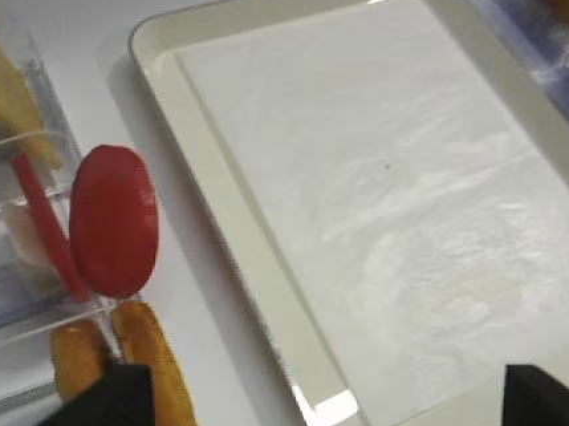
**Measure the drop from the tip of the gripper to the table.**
9.1 in

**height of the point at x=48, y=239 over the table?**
2.8 in

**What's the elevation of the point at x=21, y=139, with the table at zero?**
2.2 in

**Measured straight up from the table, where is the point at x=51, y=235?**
2.8 in

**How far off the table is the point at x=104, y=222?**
1.8 in

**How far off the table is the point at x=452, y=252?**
0.0 in

